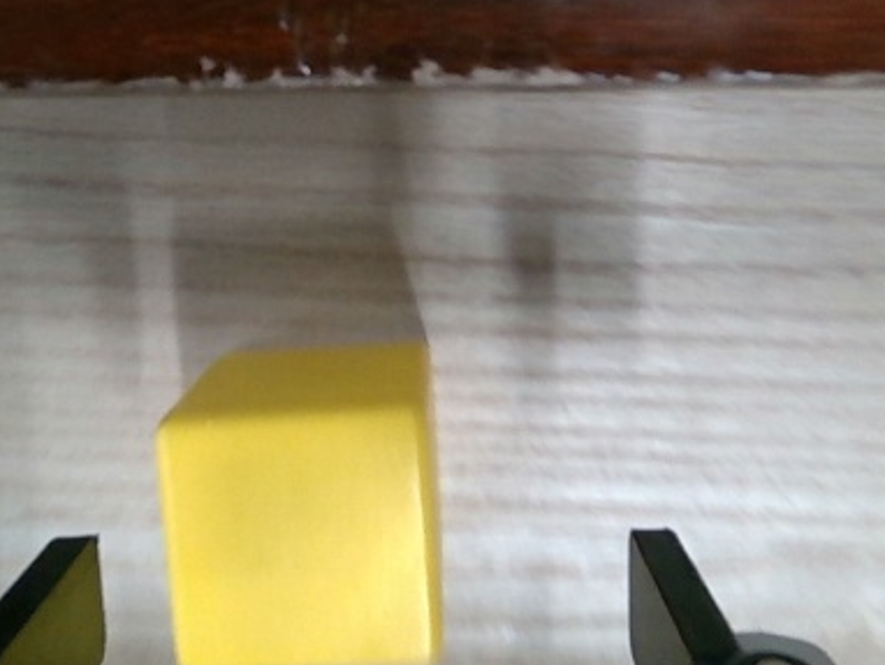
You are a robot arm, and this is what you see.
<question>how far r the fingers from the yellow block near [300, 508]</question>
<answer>My estimate: 2.5 centimetres.</answer>
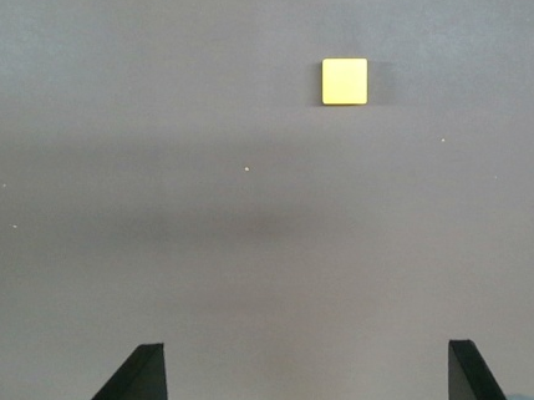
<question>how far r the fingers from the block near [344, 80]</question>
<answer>My estimate: 41.8 centimetres.</answer>
